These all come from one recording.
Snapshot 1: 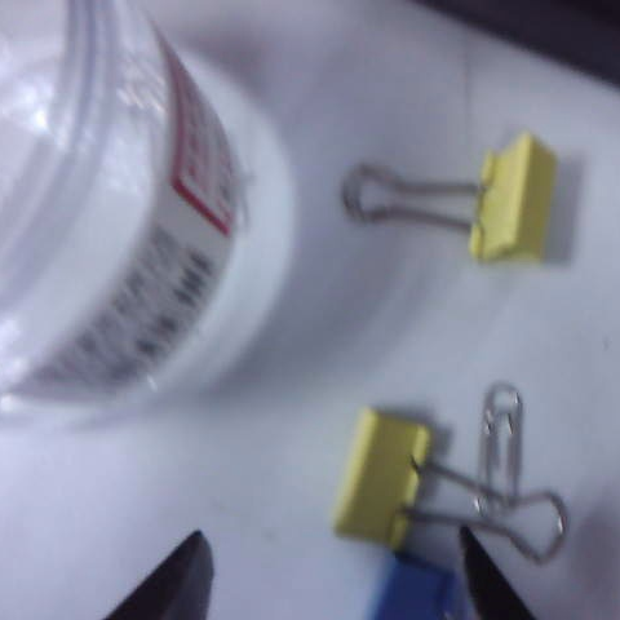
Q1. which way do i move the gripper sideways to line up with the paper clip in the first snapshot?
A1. Right

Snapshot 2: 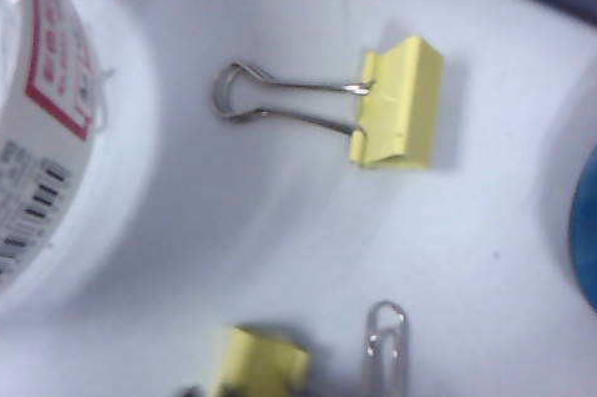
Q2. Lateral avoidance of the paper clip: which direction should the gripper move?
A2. Left

